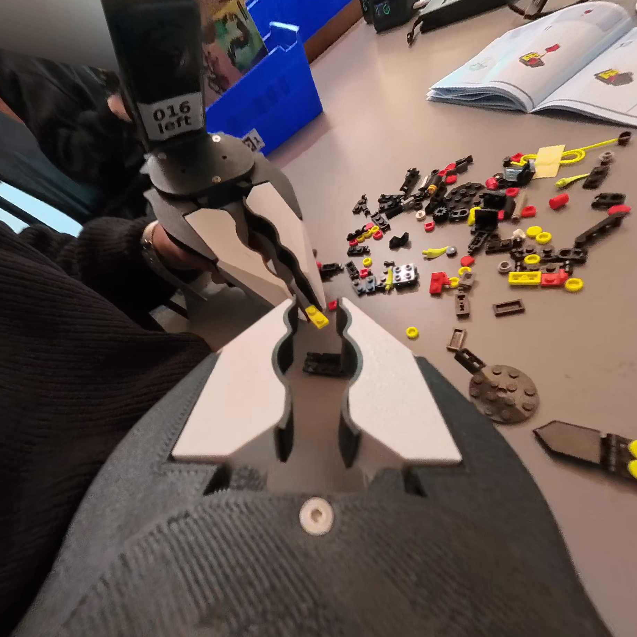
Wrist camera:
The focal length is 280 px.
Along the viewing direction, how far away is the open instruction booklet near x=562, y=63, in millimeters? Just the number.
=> 245
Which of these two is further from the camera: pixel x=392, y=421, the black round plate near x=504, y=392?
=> black round plate near x=504, y=392
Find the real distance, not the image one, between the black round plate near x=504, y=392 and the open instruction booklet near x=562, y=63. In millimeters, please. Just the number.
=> 296
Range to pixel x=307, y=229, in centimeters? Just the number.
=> 32.6
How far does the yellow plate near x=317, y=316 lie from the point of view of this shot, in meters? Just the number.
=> 0.168
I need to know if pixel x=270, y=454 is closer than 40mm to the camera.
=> no
